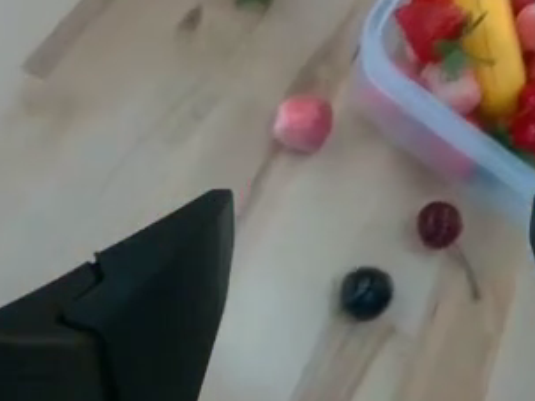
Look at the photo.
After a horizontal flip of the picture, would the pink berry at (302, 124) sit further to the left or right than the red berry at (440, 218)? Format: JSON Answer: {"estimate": "right"}
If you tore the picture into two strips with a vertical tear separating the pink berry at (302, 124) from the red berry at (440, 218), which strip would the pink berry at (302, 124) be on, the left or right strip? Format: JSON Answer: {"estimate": "left"}
